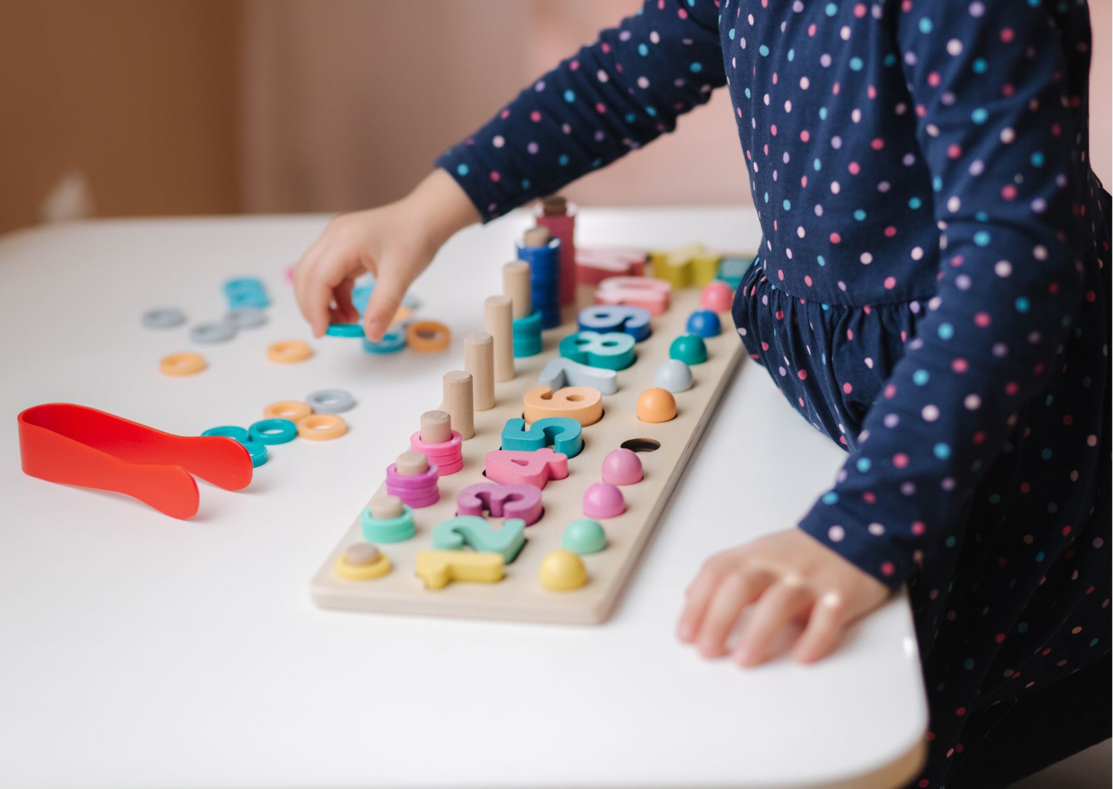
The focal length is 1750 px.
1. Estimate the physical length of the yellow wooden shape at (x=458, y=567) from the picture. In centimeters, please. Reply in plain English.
The actual length of the yellow wooden shape at (x=458, y=567) is close to 4.3 cm.
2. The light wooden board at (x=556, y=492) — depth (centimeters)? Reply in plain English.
From where the picture was taken, the light wooden board at (x=556, y=492) is about 97.2 cm away.
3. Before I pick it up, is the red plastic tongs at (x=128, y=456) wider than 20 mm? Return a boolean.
true
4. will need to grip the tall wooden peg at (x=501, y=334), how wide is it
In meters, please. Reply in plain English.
The tall wooden peg at (x=501, y=334) has a width of 0.017 m.
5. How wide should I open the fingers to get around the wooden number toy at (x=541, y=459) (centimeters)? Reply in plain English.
Measured across, the wooden number toy at (x=541, y=459) comes to 16.0 cm.
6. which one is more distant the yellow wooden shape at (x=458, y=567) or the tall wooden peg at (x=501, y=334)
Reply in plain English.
Between the yellow wooden shape at (x=458, y=567) and the tall wooden peg at (x=501, y=334), the object deeper in the scene is the tall wooden peg.
